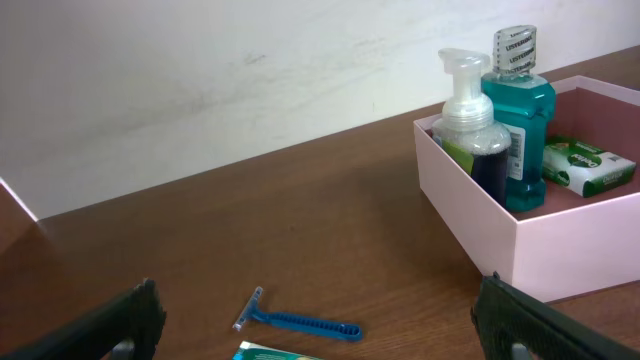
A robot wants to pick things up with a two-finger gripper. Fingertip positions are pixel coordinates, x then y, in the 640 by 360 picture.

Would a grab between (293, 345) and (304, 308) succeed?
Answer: Yes

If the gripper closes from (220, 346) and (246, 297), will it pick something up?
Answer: No

